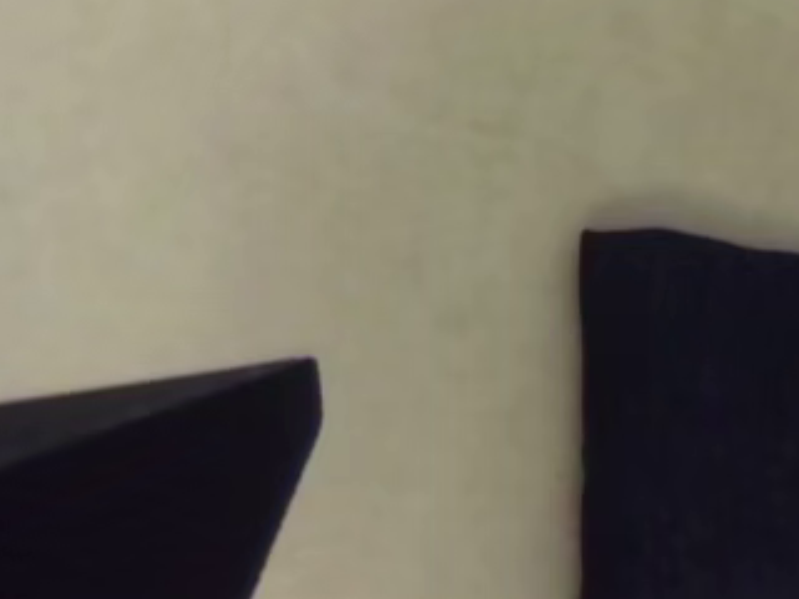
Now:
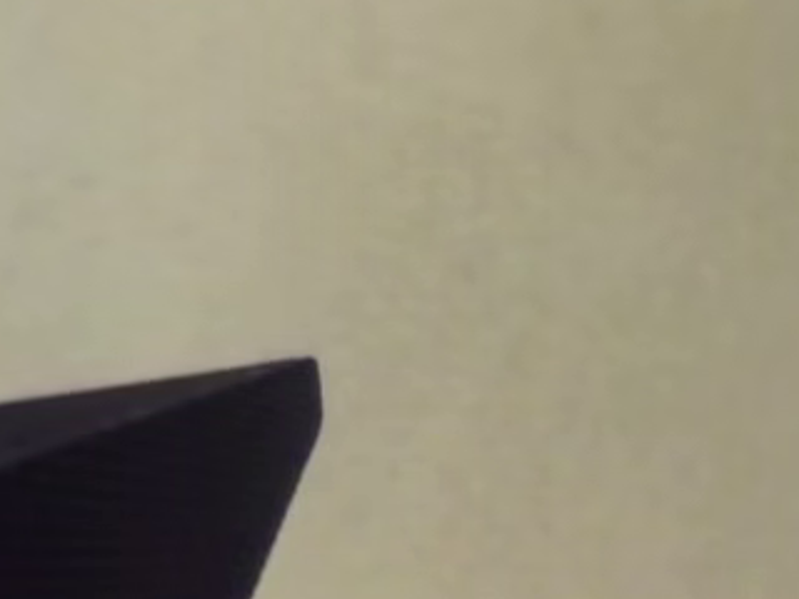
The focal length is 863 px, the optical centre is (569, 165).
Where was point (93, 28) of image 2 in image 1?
[23, 3]
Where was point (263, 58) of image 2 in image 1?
[221, 46]
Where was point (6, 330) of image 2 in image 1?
out of view
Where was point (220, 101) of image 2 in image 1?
[168, 96]
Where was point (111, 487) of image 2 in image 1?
on the gripper
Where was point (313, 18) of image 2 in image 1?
out of view
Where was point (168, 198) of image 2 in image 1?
[104, 211]
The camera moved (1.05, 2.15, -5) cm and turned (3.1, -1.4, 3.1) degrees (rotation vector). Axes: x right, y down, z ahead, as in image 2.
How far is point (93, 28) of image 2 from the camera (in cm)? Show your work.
In image 1: (23, 3)
Lens distortion: too large to triangulate
Estimated depth ≈ 27.6 cm
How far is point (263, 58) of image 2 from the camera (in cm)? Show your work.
In image 1: (221, 46)
Lens distortion: too large to triangulate
Estimated depth ≈ 29.3 cm
